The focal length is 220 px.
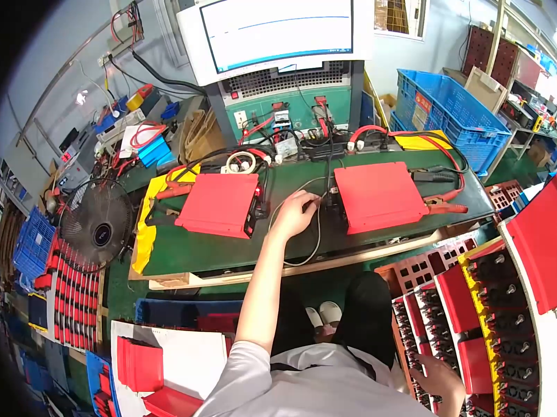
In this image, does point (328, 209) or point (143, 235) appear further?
point (143, 235)

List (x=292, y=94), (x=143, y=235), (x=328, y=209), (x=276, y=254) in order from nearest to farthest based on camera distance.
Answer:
1. (x=276, y=254)
2. (x=328, y=209)
3. (x=143, y=235)
4. (x=292, y=94)

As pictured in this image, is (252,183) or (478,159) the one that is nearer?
(252,183)

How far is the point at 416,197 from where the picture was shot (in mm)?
433

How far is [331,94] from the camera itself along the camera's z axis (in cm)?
71.8

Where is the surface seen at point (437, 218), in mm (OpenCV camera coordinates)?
(435, 21, 471)

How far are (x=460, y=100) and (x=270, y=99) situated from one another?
3.439 feet

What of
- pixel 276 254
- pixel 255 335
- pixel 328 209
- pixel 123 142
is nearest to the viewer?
pixel 255 335

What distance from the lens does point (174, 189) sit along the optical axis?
2.037ft

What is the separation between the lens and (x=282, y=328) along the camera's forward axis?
670 mm

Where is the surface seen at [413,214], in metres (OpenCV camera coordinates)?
(0.299, 0.010, 0.408)

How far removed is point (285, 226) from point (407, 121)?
0.946 metres

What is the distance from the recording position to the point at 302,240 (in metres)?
0.494

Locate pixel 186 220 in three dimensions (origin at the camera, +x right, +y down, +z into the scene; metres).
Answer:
(-0.238, 0.027, 0.517)

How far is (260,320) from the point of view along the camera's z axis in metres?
0.383

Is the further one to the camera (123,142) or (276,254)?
(123,142)

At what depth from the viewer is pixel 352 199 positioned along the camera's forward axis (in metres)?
0.464

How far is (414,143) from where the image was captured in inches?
24.83

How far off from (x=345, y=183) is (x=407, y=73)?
883 mm

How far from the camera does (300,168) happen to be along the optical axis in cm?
61.7

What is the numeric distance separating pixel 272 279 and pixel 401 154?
0.563 metres

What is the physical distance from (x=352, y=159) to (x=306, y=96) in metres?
0.315

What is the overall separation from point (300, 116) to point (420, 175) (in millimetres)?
521
